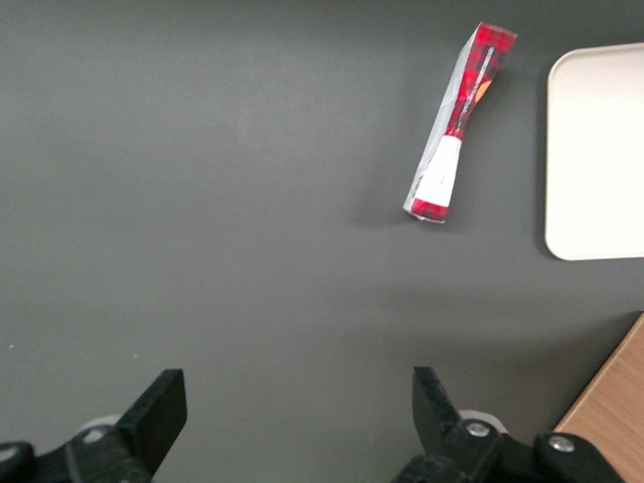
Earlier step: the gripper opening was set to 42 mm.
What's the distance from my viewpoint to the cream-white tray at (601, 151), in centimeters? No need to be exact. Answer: It's 50 centimeters away.
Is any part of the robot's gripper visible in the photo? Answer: Yes, two black gripper fingers show along the bottom edge.
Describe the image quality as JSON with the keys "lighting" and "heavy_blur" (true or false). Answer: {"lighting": "soft and somewhat dim", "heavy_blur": false}
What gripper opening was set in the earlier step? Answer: 42 mm
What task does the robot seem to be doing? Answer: It may be getting ready to pick up an item from the grey surface, though nothing is held yet.
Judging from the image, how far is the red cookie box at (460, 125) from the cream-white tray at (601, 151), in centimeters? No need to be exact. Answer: Just about 23 centimeters.
